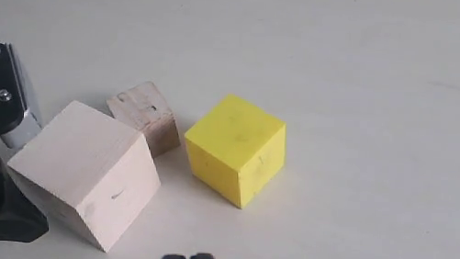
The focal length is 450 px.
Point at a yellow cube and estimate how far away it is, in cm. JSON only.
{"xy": [235, 145], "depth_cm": 35.9}
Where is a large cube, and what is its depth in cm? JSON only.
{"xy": [88, 171], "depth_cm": 34.6}
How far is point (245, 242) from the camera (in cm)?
37.5
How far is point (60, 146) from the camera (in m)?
0.364
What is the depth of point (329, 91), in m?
0.455
